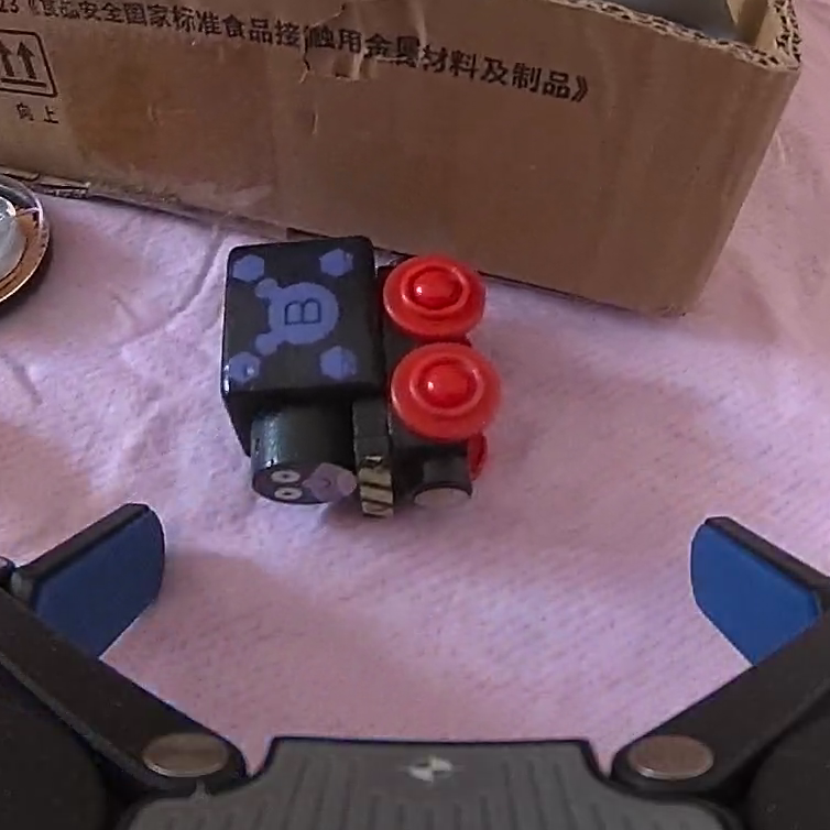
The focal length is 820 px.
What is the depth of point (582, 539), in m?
0.157
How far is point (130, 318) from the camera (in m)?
0.181
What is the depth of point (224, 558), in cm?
14.9
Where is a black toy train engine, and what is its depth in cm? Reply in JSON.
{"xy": [357, 385], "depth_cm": 14.4}
